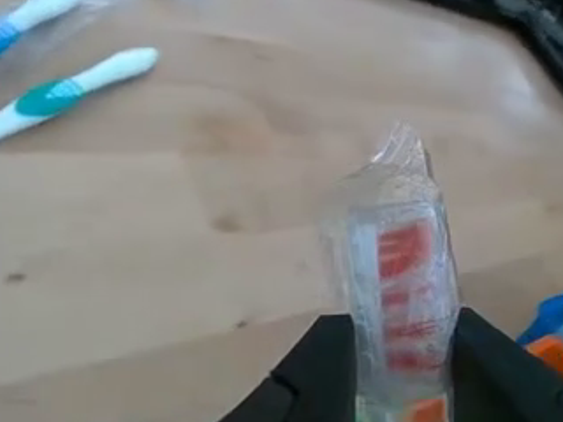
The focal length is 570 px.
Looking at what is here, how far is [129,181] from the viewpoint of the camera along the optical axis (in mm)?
261

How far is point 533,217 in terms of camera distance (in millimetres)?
443

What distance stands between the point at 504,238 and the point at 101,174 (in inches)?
10.98

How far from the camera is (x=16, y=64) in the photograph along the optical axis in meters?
0.269

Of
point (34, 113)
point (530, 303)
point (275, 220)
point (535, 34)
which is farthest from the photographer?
point (535, 34)

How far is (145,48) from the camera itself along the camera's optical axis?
0.323 meters

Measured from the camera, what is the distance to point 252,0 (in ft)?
1.367

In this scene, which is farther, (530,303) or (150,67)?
(530,303)

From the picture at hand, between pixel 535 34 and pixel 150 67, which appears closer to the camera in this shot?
pixel 150 67

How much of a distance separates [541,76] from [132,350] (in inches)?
25.20

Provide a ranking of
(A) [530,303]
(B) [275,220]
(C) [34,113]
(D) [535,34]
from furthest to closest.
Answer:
(D) [535,34], (A) [530,303], (B) [275,220], (C) [34,113]

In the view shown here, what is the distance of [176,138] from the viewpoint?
29.2 centimetres

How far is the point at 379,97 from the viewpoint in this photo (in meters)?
0.428

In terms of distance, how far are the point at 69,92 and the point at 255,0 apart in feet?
0.649

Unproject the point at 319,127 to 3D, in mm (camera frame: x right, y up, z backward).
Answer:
(25, 53, -362)

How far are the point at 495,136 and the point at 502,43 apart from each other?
240 mm

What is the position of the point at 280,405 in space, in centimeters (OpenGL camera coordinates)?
(0.0, -2.3, -6.8)

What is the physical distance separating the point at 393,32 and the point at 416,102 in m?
0.097

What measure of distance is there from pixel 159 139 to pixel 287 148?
7.8cm

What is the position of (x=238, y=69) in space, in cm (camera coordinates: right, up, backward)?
(-2.5, 8.6, -35.6)

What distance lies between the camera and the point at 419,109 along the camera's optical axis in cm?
45.1

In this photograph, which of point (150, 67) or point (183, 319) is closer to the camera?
point (183, 319)

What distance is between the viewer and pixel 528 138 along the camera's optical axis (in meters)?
0.535
